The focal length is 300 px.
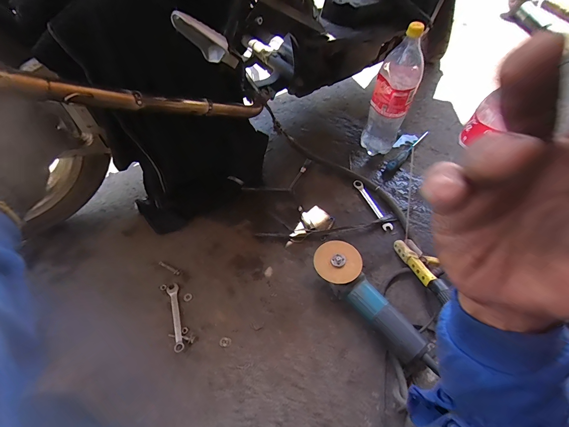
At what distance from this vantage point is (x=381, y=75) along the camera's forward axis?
2.344ft

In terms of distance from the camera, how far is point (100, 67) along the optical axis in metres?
0.428

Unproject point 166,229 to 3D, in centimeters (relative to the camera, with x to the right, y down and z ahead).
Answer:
(-27.4, 3.7, 71.0)

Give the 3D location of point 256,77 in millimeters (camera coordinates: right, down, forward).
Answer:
(-99, -479, 1077)

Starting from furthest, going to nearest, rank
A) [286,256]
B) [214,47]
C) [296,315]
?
[286,256]
[296,315]
[214,47]

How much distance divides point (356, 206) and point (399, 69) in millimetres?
339

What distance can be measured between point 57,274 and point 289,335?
53.3cm

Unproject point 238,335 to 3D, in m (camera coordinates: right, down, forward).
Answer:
(-0.091, 0.244, 0.612)

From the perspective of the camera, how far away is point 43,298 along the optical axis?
0.640 m

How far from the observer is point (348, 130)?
941 mm

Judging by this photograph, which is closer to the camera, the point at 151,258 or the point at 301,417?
the point at 301,417

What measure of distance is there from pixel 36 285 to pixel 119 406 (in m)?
0.332

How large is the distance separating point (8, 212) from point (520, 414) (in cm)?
43.4

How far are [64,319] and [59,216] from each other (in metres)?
0.263

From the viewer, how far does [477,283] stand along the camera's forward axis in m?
0.166

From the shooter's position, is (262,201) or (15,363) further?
(262,201)

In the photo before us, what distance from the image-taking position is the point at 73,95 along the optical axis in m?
0.372

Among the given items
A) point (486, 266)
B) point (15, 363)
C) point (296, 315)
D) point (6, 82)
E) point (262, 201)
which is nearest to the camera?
point (486, 266)

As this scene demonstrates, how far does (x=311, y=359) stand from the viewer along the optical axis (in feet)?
1.938

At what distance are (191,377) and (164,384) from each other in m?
0.049

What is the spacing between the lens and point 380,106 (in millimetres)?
745

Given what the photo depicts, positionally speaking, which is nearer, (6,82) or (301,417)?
(6,82)

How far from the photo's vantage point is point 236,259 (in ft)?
2.310
